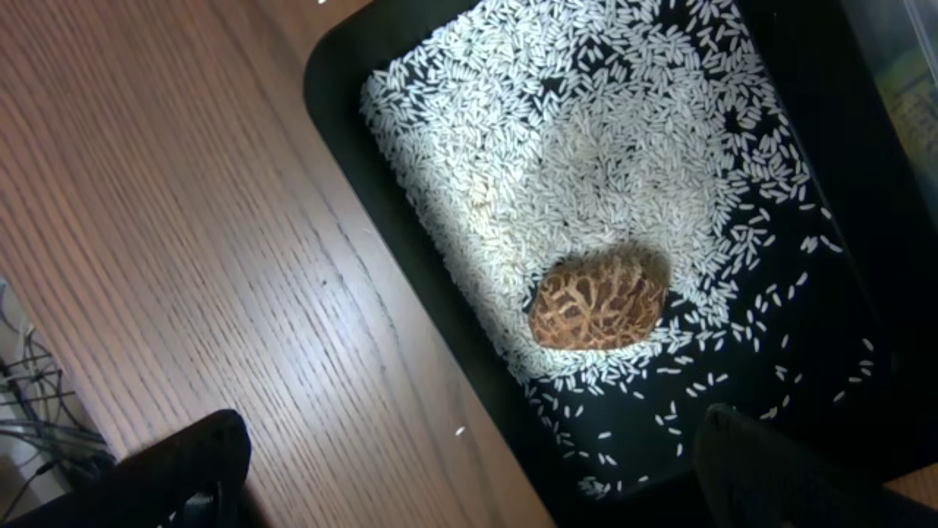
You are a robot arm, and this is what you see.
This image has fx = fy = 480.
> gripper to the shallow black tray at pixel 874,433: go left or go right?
Horizontally, the shallow black tray at pixel 874,433 is offset from the gripper to the right.
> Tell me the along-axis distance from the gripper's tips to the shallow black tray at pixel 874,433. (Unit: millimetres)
The axial distance from the jaws to the shallow black tray at pixel 874,433 is 95 millimetres.
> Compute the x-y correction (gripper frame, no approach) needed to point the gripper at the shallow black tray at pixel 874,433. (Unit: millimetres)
The alignment correction needed for the shallow black tray at pixel 874,433 in the tool frame is 191 millimetres right and 98 millimetres down.
